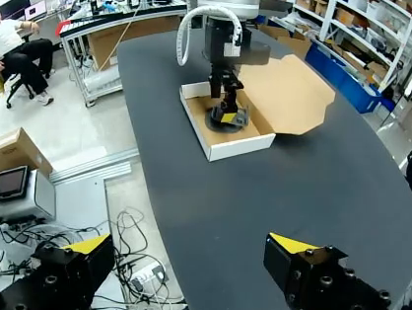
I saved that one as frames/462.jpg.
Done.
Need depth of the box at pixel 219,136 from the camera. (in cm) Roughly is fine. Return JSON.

{"estimate_cm": 43}

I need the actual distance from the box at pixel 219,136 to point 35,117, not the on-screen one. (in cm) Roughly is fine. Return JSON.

{"estimate_cm": 202}

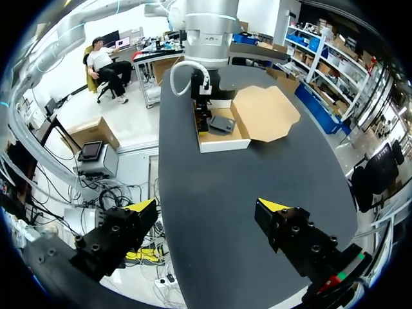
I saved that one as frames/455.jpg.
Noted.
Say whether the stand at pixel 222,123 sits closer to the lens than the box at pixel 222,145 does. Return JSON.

{"estimate": false}

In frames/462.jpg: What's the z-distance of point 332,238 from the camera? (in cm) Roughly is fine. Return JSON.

{"estimate_cm": 31}

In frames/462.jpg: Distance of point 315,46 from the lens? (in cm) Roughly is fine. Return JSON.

{"estimate_cm": 229}

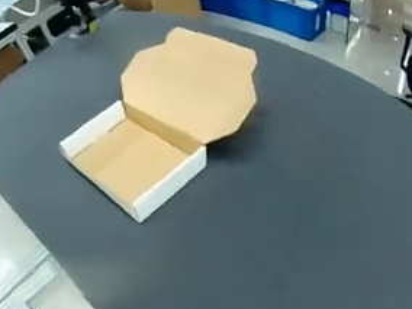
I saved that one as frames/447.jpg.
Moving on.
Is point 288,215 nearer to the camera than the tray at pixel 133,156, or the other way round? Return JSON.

{"estimate": "point 288,215"}

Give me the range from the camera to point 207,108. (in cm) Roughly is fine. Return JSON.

{"estimate_cm": 47}

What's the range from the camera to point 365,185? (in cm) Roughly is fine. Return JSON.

{"estimate_cm": 44}

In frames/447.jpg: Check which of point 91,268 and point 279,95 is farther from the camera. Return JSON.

{"estimate": "point 279,95"}

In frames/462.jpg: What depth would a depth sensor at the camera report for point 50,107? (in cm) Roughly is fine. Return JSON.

{"estimate_cm": 158}

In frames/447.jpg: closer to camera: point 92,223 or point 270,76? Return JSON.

{"estimate": "point 92,223"}

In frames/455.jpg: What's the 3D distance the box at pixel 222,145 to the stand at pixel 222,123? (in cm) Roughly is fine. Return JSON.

{"estimate_cm": 9}

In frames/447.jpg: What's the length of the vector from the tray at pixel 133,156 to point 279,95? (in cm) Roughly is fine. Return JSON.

{"estimate_cm": 31}

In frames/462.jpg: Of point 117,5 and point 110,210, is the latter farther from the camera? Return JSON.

{"estimate": false}

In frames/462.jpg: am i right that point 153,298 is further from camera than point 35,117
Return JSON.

{"estimate": false}

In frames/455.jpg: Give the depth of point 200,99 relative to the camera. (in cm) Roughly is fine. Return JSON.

{"estimate_cm": 32}

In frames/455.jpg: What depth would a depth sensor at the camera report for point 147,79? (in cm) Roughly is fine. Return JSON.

{"estimate_cm": 190}

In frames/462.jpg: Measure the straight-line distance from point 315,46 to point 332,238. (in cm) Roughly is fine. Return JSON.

{"estimate_cm": 288}

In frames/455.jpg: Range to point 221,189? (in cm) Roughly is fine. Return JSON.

{"estimate_cm": 32}

